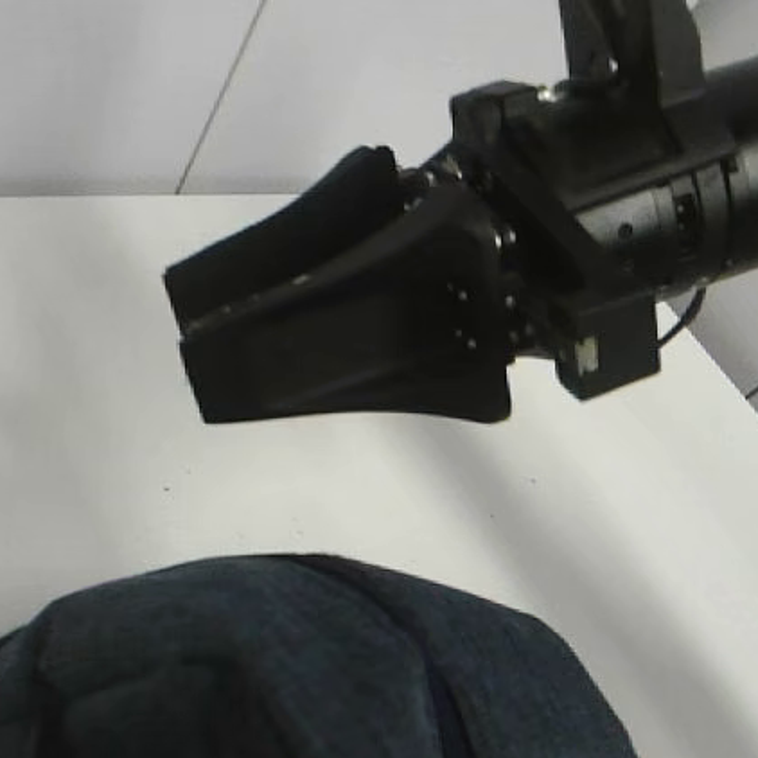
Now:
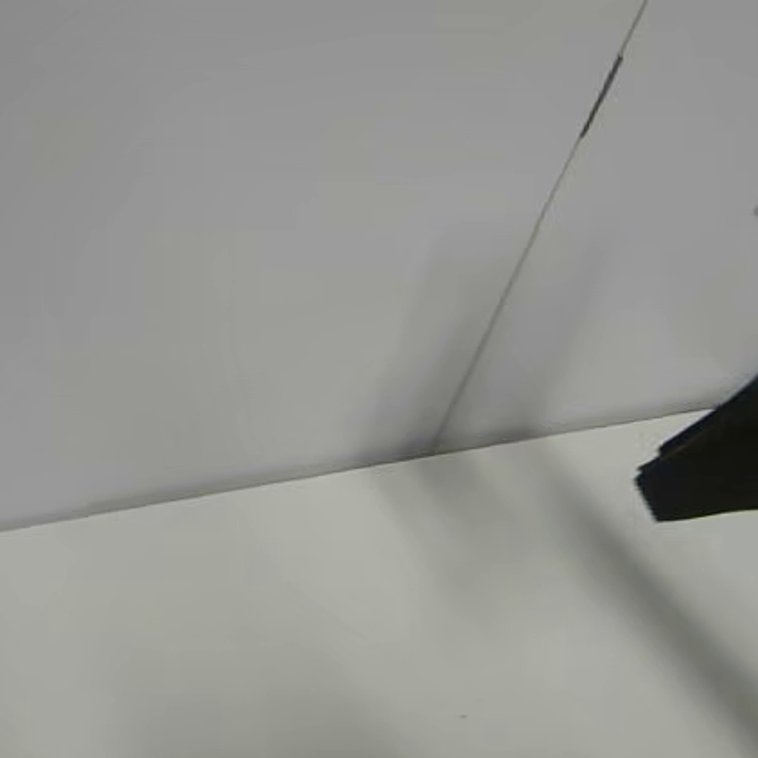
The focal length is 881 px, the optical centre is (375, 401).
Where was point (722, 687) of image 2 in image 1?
[469, 490]
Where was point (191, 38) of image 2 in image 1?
out of view
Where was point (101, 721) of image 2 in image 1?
out of view
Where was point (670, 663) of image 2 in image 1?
[418, 465]
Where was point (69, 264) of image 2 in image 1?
out of view
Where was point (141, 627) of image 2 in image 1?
out of view
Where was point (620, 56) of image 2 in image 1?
out of view
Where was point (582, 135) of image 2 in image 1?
out of view
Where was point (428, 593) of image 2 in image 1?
[141, 378]
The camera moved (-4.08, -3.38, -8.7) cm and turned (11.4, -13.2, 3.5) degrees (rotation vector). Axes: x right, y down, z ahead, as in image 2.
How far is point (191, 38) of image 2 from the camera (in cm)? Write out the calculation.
Same point in image 1: out of view, so can't triangulate
Estimated depth ≈ 33.7 cm
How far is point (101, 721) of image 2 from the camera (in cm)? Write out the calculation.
Same point in image 1: out of view, so can't triangulate
Estimated depth ≈ 40.5 cm
